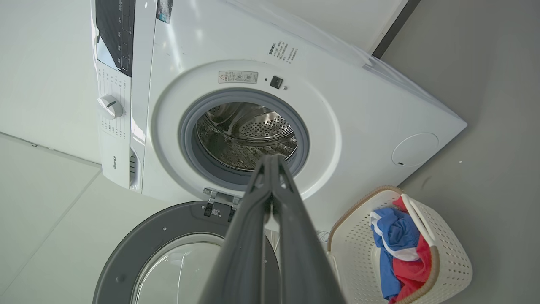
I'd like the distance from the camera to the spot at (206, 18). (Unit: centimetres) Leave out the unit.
35.3
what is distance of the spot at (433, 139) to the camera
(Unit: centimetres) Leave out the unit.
50.0
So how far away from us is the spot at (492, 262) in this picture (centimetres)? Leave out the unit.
37.7
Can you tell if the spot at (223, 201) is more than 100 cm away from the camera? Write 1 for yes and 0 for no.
0
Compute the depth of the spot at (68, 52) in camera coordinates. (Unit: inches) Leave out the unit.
40.8
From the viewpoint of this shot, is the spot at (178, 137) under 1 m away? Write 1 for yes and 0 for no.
1
